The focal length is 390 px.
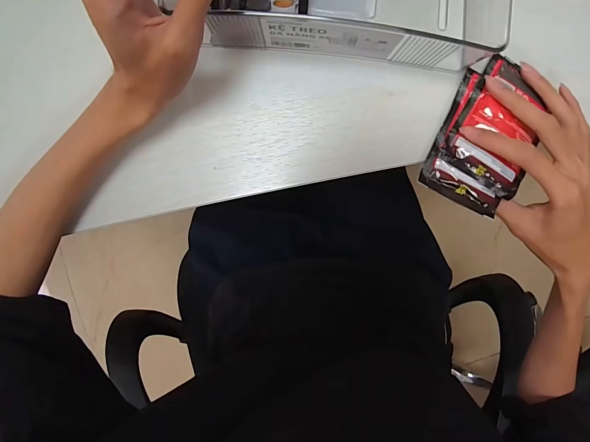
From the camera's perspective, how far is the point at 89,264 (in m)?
1.017

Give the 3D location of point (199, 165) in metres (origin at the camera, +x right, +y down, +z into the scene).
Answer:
(-0.068, -0.037, 0.263)

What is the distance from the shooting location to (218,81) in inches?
10.01

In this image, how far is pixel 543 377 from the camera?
314 millimetres

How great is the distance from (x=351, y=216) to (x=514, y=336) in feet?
0.932

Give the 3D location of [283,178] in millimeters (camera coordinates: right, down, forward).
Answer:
(-8, -29, 265)

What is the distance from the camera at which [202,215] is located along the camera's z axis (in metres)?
0.530

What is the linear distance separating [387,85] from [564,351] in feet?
0.992

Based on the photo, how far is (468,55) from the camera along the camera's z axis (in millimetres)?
249

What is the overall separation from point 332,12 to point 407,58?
6.4 cm

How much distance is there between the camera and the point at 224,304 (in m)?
0.504

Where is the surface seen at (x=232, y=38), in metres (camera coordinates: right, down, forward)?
(-0.048, -0.122, 0.242)

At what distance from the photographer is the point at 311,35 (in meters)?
0.215

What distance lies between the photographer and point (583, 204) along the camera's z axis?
22.6 cm

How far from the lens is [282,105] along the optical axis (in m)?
0.258
